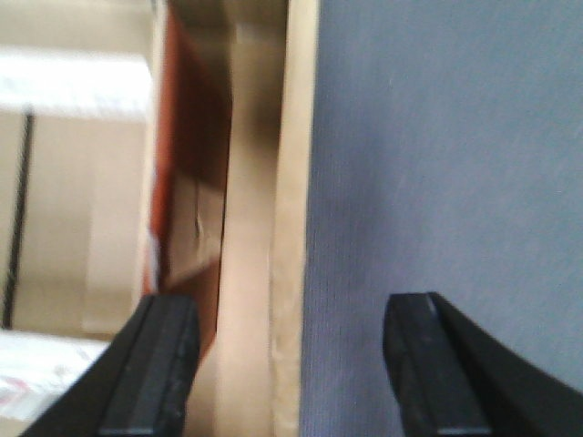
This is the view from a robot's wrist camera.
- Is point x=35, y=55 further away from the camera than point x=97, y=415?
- yes
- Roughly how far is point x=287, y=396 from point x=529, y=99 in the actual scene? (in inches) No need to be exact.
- 11 inches
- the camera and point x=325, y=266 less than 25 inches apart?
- yes
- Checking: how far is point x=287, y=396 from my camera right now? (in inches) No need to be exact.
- 4 inches
